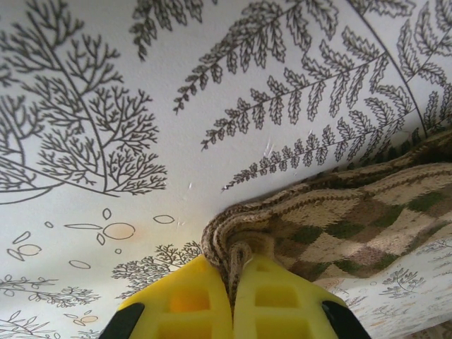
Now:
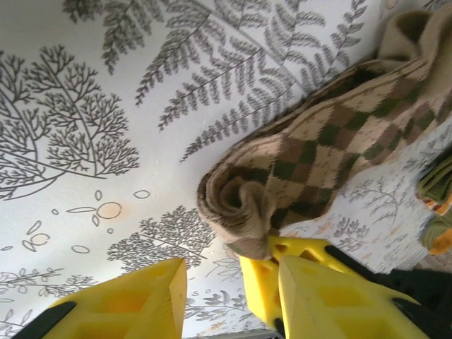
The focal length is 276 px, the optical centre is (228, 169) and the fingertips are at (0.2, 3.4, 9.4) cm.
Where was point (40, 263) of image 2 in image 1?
[30, 271]
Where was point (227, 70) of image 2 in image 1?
[323, 80]
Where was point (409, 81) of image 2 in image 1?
out of view
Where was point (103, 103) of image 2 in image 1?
[124, 102]
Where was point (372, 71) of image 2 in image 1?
out of view
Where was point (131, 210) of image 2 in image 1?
[147, 234]
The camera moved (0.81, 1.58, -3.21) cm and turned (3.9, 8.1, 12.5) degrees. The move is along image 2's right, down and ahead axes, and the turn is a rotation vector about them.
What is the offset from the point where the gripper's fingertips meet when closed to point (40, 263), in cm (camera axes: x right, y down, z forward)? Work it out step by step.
In image 1: (30, 271)
Lens distortion: small
With the camera's turn undone = (30, 271) rotated by (-3.9, -8.1, -12.5) degrees = (-10, 359)
Disparity in y = 359 - 263 = 96 px
Pixels from centre = 359 - 169 = 190 px
Depth = (focal length * move down - pixels from centre * move ahead) / disparity = (276 * 1.58 - 190 * (-3.21)) / 96 = (436.08 - (-609.9)) / 96 = 1045.98 / 96 = 10.9 cm
Right of the camera = (x - centre x) * depth / focal length = (40 - 228) * 10.9 / 276 = -7.4 cm
Down from the camera = (y - centre y) * depth / focal length = (263 - 169) * 10.9 / 276 = 3.7 cm
Offset = (right, down, depth) - fingertips = (-7.4, 3.7, 10.9) - (0.2, 3.4, 9.4) = (-7.6, 0.3, 1.5) cm
Between the fingers? no
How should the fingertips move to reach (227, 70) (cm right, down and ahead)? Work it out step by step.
In image 1: (323, 80)
Lens distortion: small
With the camera's turn undone = (323, 80) rotated by (-3.9, -8.1, -12.5) degrees = (262, 89)
Disparity in x = 262 - 227 = 35 px
Pixels from centre = 262 - 228 = 34 px
Depth = (focal length * move right - pixels from centre * move ahead) / disparity = (276 * 0.81 - 34 * (-3.21)) / 35 = (223.56 - (-109.14)) / 35 = 332.7 / 35 = 9.5 cm
Right of the camera = (x - centre x) * depth / focal length = (227 - 228) * 9.5 / 276 = 0.0 cm
Down from the camera = (y - centre y) * depth / focal length = (70 - 169) * 9.5 / 276 = -3.4 cm
Offset = (right, down, depth) - fingertips = (0.0, -3.4, 9.5) - (0.2, 3.4, 9.4) = (-0.2, -6.8, 0.1) cm
Between the fingers? no
